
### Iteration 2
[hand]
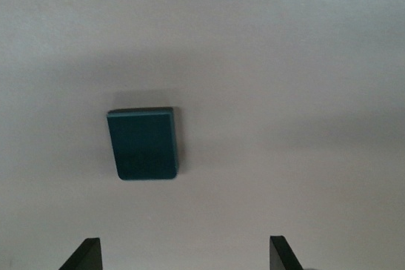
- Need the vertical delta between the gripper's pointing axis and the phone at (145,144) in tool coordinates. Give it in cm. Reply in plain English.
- Just 3.5cm up.
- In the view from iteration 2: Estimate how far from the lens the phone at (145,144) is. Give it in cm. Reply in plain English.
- Roughly 31.5cm from the viewpoint.

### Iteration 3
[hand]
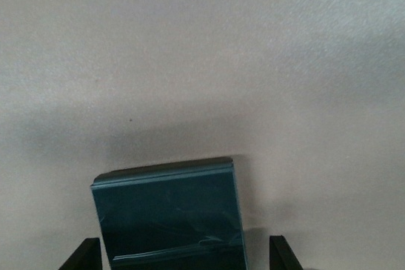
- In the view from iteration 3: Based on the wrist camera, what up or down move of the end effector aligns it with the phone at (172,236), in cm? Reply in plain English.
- Move 1.4cm up.
